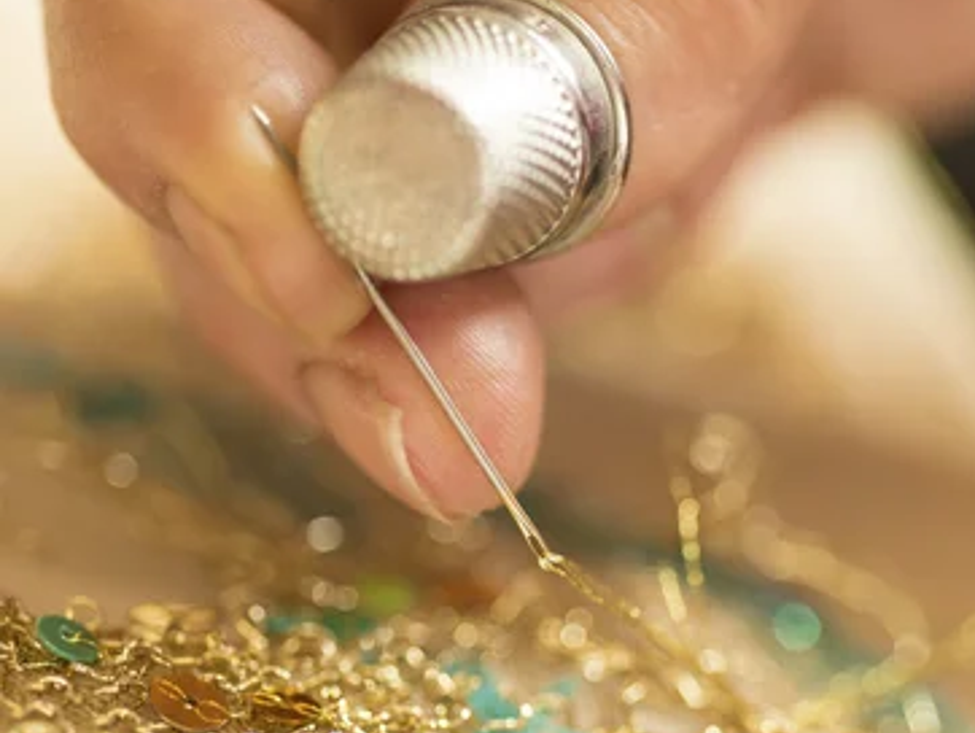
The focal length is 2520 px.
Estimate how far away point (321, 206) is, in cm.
16.7
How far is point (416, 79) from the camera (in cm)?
16.0
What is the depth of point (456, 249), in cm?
16.7
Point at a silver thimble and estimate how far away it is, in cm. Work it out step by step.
Pixel: (467, 138)
Edges: (313, 216), (615, 63)
Apparent span = √((615 - 313)² + (216 - 63)²) = 339 px
Actual span ≈ 2.2 cm
Depth = focal length × actual span / apparent span = 2520 × 2.2 / 339 = 16.4 cm
